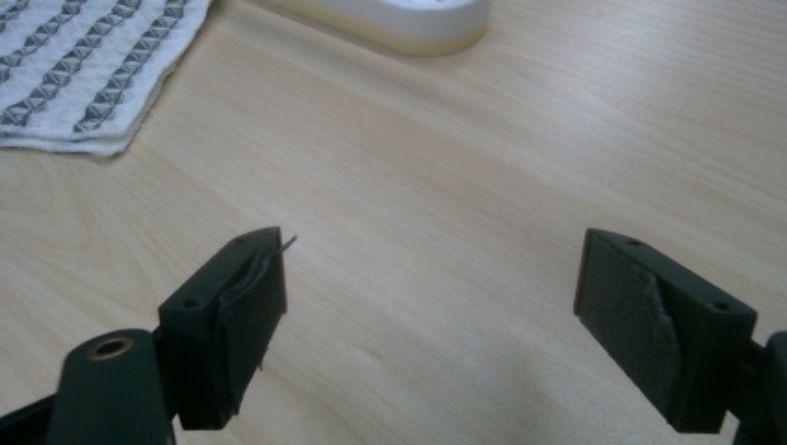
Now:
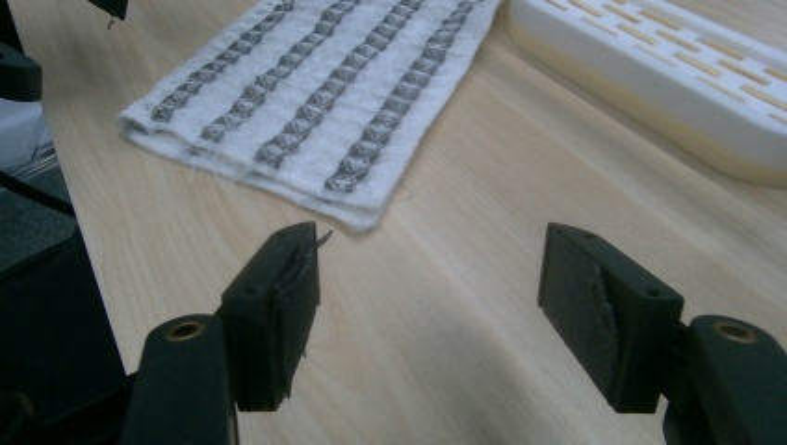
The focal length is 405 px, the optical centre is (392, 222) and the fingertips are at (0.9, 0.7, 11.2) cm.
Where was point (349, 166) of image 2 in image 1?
[95, 110]
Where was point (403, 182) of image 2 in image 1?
[150, 114]
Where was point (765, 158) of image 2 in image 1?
[423, 34]
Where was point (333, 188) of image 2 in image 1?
[81, 130]
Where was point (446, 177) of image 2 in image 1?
[189, 103]
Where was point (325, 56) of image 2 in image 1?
[71, 30]
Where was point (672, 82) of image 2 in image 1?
out of view
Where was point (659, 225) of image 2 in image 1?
[356, 97]
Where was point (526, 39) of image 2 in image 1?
out of view
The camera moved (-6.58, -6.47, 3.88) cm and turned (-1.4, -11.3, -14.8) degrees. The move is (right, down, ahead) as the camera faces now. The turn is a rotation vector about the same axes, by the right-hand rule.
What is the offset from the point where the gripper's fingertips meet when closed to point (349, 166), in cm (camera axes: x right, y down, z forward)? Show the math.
In image 1: (95, 110)
Lens distortion: small
Without the rotation = (95, 110) rotated by (1.4, 11.3, 14.8) degrees = (235, 56)
Parallax in x = 235 − 349 = -114 px
Pixels from centre = 235 − 392 = -157 px
Depth = (focal length × move right − pixels from centre × move ahead) ÷ parallax = (405 × (-6.58) − (-157) × 3.88) ÷ (-114) = (-2664.9 − (-609.16)) ÷ (-114) = -2055.74 ÷ (-114) = 18.0 cm
Right of the camera = (x − centre x) × depth ÷ focal length = (349 − 392) × 18.0 ÷ 405 = -1.9 cm
Down from the camera = (y − centre y) × depth ÷ focal length = (166 − 222) × 18.0 ÷ 405 = -2.5 cm
Offset = (right, down, depth) − fingertips = (-1.9, -2.5, 18.0) − (0.9, 0.7, 11.2) = (-2.8, -3.2, 6.8) cm
Between the fingers? no
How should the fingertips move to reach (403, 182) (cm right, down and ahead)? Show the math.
In image 1: (150, 114)
Lens distortion: small
Without the rotation = (150, 114) rotated by (1.4, 11.3, 14.8) degrees = (279, 69)
Parallax in x = 279 − 403 = -124 px
Pixels from centre = 279 − 392 = -113 px
Depth = (focal length × move right − pixels from centre × move ahead) ÷ parallax = (405 × (-6.58) − (-113) × 3.88) ÷ (-124) = (-2664.9 − (-438.44)) ÷ (-124) = -2226.46 ÷ (-124) = 18.0 cm
Right of the camera = (x − centre x) × depth ÷ focal length = (403 − 392) × 18.0 ÷ 405 = 0.5 cm
Down from the camera = (y − centre y) × depth ÷ focal length = (182 − 222) × 18.0 ÷ 405 = -1.8 cm
Offset = (right, down, depth) − fingertips = (0.5, -1.8, 18.0) − (0.9, 0.7, 11.2) = (-0.4, -2.5, 6.8) cm
Between the fingers? no
